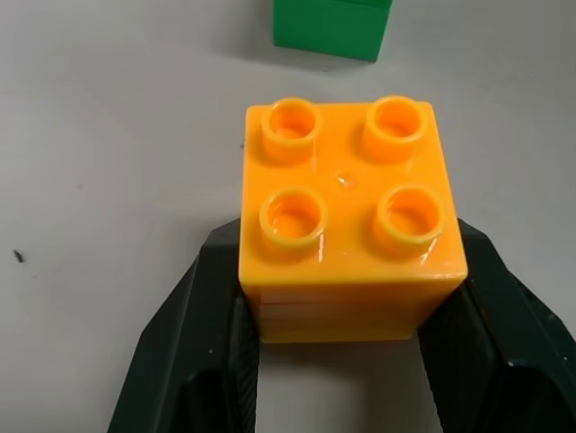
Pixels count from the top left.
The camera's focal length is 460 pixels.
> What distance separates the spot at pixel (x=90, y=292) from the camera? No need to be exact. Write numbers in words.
ten centimetres
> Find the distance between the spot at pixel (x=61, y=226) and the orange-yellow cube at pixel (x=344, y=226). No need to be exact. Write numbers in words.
eight centimetres
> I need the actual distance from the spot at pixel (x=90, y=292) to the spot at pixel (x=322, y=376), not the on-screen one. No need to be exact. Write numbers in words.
six centimetres
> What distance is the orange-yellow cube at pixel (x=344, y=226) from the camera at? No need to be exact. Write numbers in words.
seven centimetres
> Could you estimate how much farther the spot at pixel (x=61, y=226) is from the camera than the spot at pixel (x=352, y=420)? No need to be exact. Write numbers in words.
two centimetres
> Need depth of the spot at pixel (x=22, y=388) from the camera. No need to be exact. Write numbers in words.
nine centimetres
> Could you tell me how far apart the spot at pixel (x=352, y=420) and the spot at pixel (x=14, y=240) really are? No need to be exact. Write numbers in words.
nine centimetres
